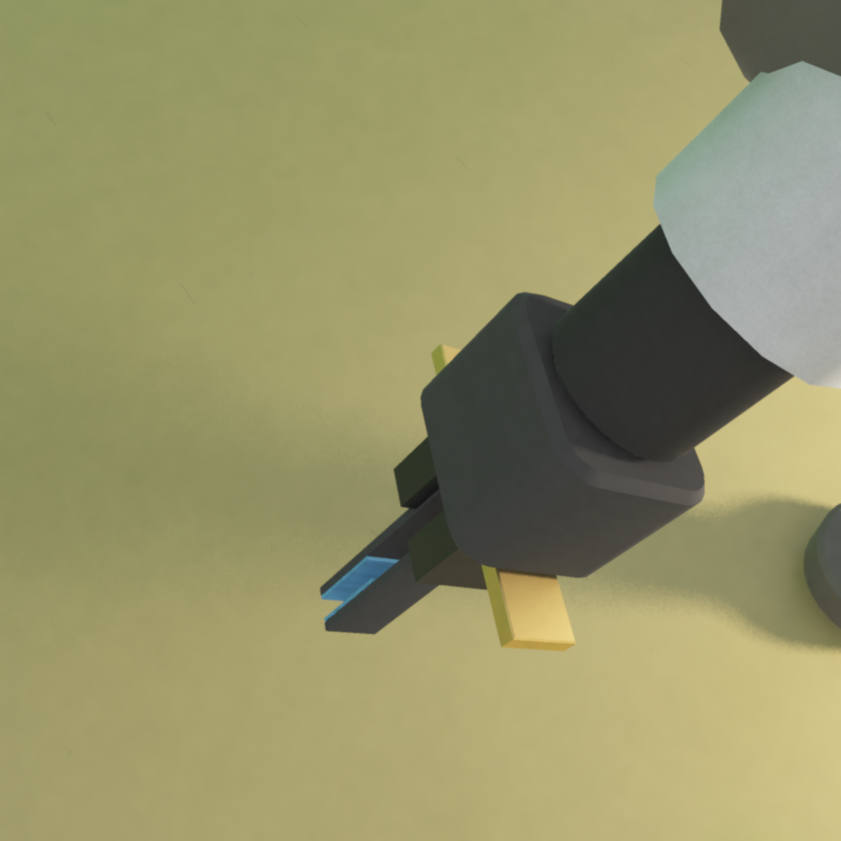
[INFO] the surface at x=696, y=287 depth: 8 inches
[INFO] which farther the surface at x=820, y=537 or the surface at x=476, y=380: The surface at x=820, y=537
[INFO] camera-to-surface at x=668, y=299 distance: 8 inches
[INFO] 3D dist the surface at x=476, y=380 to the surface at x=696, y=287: 3 inches
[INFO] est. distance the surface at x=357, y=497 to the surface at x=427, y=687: 6 inches
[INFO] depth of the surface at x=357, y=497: 28 inches
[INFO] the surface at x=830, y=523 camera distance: 26 inches
